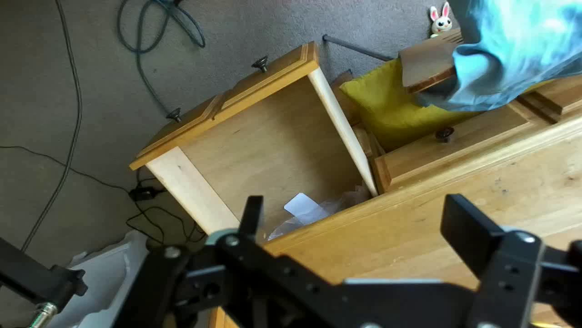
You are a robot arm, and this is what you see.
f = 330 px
Input: I'm checking: the spot at (276, 115) further than 300 millimetres from the camera?
A: No B: Yes
Output: B
Input: Quick one: how much further out is the spot at (26, 140) than the spot at (374, 178)?
A: 822 millimetres B: 165 millimetres C: 481 millimetres D: 282 millimetres
Output: A
Input: Between the spot at (144, 212) and the spot at (308, 262), which is nearer the lens?
A: the spot at (144, 212) B: the spot at (308, 262)
Output: B
Input: which one is more distant the spot at (101, 266) or the spot at (183, 299)
A: the spot at (183, 299) B: the spot at (101, 266)
Output: B
